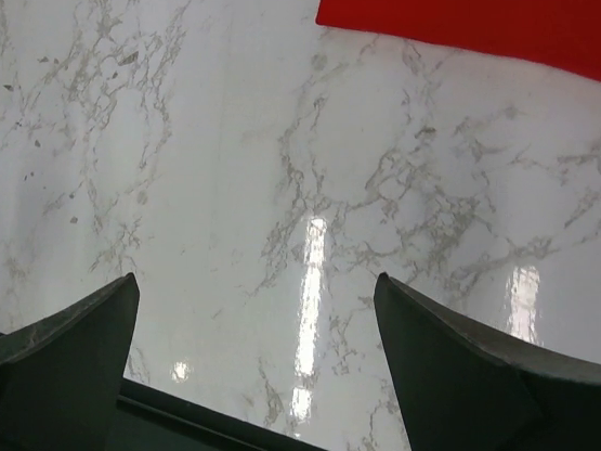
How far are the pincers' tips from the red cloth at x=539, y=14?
The Euclidean distance from the gripper fingertips to the red cloth at x=539, y=14 is 23.9 cm.
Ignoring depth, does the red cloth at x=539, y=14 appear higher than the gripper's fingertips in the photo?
Yes.
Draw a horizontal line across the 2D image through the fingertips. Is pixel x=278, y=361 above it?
No.
